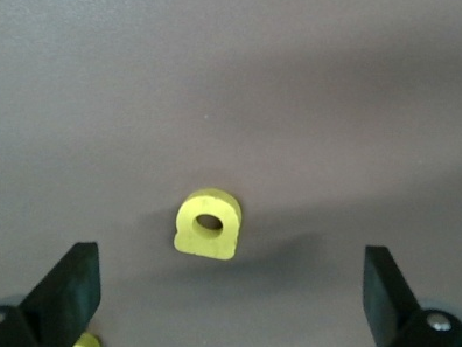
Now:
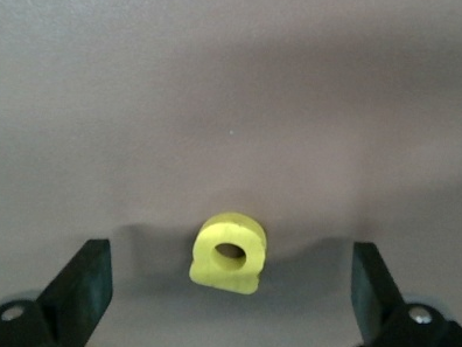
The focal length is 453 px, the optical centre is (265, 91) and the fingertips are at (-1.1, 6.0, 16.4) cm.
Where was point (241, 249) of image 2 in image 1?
[218, 219]
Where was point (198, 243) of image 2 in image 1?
[180, 215]
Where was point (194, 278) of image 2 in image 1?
[178, 247]
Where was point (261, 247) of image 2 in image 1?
[236, 216]
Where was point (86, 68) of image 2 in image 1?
[79, 65]
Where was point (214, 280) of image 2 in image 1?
[195, 248]
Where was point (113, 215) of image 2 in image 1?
[106, 194]
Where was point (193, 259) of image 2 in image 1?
[176, 230]
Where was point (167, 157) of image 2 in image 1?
[152, 141]
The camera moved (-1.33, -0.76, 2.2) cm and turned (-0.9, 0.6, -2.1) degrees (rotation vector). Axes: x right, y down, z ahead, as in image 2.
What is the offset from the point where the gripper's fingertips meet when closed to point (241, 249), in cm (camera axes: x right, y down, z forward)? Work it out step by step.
Same point in image 1: (218, 219)
Lens distortion: small
Corrected for the turn = (218, 219) rotated by (0.9, -0.6, 2.1) degrees = (209, 210)
Shift in y = 210 - 249 = -39 px
Pixels from centre = 210 - 91 = 119 px
Depth = (focal length · move down - pixels from centre · move ahead) / shift = (453 · (-0.76) - 119 · 2.2) / (-39) = (-344.28 - 261.8) / (-39) = -606.08 / (-39) = 15.5 cm
Right of the camera = (x - centre x) · depth / focal length = (241 - 265) · 15.5 / 453 = -0.8 cm
Down from the camera = (y - centre y) · depth / focal length = (249 - 91) · 15.5 / 453 = 5.4 cm
Offset = (right, down, depth) - fingertips = (-0.8, 5.4, 15.5) - (-1.1, 6.0, 16.4) = (0.3, -0.6, -0.9) cm
Between the fingers? yes
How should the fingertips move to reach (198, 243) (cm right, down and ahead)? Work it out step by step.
Same point in image 1: (180, 215)
Lens distortion: small
Corrected for the turn = (180, 215) rotated by (0.9, -0.6, 2.1) degrees = (171, 204)
Shift in y = 204 - 243 = -39 px
Pixels from centre = 204 - 91 = 113 px
Depth = (focal length · move down - pixels from centre · move ahead) / shift = (453 · (-0.76) - 113 · 2.2) / (-39) = (-344.28 - 248.6) / (-39) = -592.88 / (-39) = 15.2 cm
Right of the camera = (x - centre x) · depth / focal length = (198 - 265) · 15.2 / 453 = -2.2 cm
Down from the camera = (y - centre y) · depth / focal length = (243 - 91) · 15.2 / 453 = 5.1 cm
Offset = (right, down, depth) - fingertips = (-2.2, 5.1, 15.2) - (-1.1, 6.0, 16.4) = (-1.1, -0.9, -1.2) cm
Between the fingers? maybe
